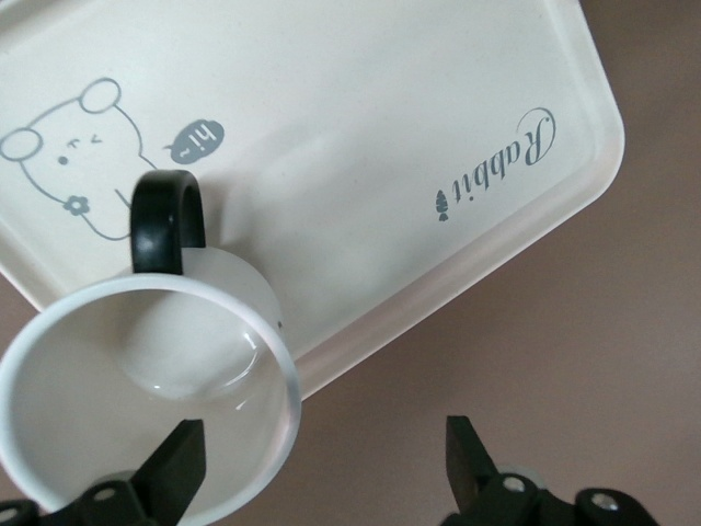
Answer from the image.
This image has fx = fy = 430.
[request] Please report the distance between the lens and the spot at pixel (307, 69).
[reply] 20.8 cm.
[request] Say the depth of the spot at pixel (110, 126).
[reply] 19.5 cm.
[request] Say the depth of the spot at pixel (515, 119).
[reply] 23.6 cm.
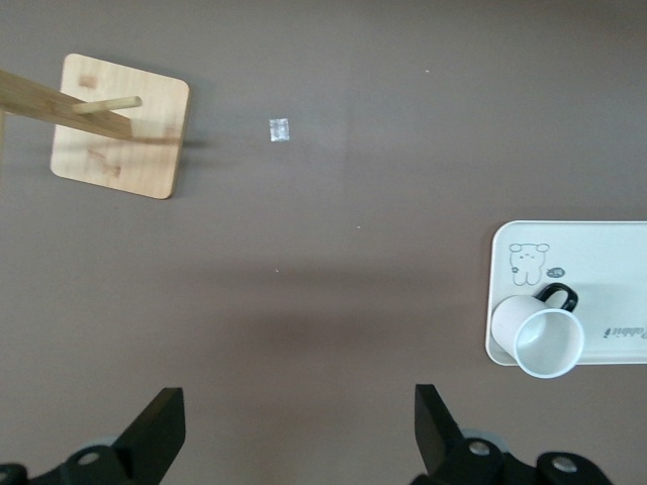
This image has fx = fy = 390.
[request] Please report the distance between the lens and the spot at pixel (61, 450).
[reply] 58.7 cm.
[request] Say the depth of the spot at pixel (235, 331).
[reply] 57.3 cm.
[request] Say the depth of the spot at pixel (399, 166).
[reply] 55.0 cm.
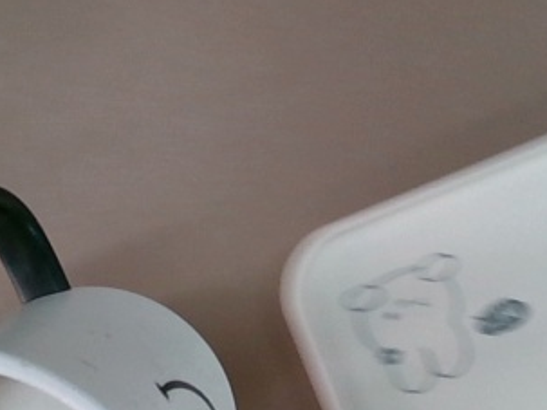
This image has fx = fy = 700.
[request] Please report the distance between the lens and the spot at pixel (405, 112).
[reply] 36.7 cm.
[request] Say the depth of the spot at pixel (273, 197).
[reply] 35.5 cm.
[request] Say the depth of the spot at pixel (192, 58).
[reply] 35.2 cm.
